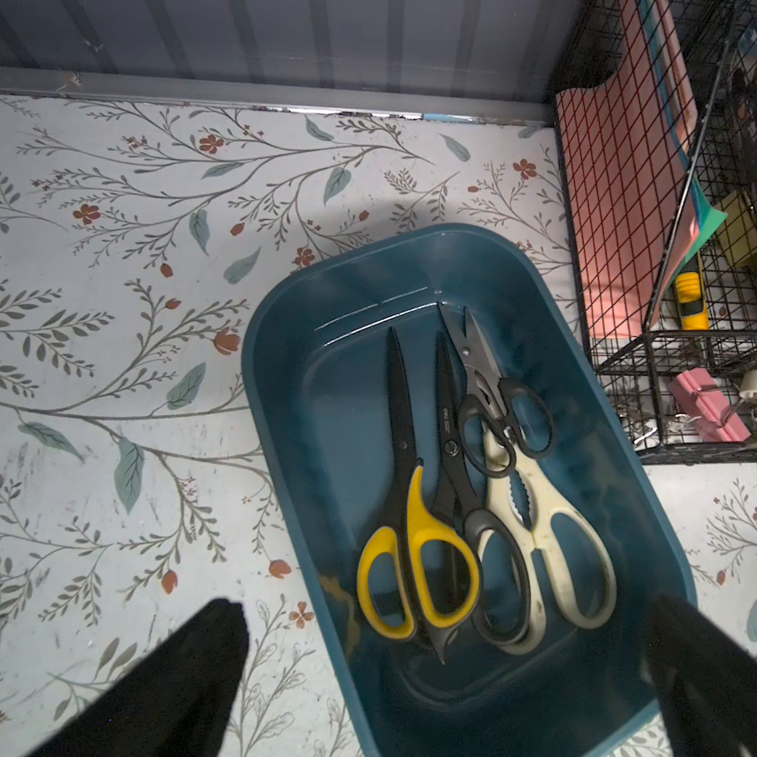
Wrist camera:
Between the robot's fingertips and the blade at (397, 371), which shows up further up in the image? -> In the image, the blade at (397, 371) appears further up.
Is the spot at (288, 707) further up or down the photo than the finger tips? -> The spot at (288, 707) is further down in the photo.
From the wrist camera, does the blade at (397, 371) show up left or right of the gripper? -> Left, I think.
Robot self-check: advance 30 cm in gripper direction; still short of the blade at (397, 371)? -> no
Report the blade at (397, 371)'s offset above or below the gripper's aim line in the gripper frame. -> It's 3.3 cm down.
